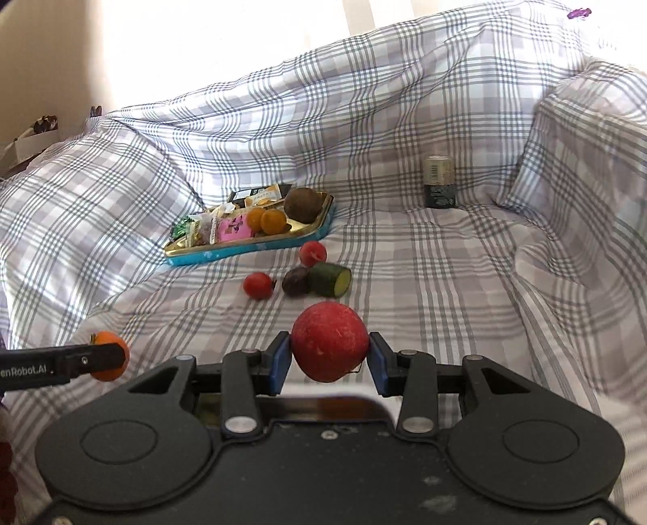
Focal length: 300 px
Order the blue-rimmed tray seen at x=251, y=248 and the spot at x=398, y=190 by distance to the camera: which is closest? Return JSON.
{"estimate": "blue-rimmed tray seen at x=251, y=248"}
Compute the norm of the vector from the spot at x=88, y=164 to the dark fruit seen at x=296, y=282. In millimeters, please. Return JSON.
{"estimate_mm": 546}
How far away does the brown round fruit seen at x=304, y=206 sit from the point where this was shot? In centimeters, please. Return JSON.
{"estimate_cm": 47.3}
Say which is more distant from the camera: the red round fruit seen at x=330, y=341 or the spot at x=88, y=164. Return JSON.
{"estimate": "spot at x=88, y=164"}
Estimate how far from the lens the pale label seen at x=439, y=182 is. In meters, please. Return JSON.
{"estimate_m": 0.478}
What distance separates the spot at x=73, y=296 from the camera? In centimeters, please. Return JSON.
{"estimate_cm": 37.0}
